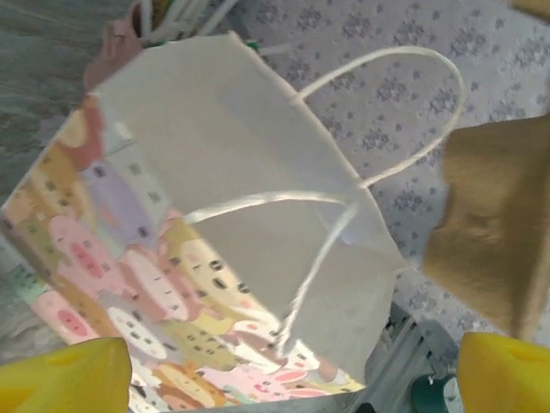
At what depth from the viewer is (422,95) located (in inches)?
25.96

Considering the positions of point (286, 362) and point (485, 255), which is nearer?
point (485, 255)

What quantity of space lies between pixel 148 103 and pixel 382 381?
602 mm

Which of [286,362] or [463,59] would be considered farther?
[463,59]

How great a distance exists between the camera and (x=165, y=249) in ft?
0.723

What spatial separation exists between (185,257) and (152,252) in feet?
0.076

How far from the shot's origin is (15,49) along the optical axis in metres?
0.457

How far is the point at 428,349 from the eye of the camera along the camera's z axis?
0.791m

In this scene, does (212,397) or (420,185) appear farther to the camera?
(420,185)

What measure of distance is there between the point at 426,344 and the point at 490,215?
2.347 feet

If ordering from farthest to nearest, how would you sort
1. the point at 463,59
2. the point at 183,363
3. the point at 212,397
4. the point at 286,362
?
the point at 463,59 → the point at 212,397 → the point at 183,363 → the point at 286,362

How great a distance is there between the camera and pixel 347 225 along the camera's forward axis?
12.25 inches

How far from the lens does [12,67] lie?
0.449 meters

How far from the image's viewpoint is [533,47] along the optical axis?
0.558 meters

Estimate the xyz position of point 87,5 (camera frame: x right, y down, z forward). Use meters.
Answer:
(-0.233, -0.252, 0.542)

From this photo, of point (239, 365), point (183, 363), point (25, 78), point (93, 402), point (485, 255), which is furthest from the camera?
point (25, 78)

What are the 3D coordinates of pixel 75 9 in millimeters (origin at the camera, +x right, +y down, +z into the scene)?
(-242, -239, 527)

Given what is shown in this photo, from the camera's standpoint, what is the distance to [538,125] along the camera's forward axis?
5.31 inches

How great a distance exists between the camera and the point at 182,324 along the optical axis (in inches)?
10.13

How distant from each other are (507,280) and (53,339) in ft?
1.235

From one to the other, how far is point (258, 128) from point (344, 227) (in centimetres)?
9.2

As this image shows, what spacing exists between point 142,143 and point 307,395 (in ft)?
0.564

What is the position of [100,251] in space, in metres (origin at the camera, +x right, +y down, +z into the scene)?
(-0.102, 0.026, 0.259)
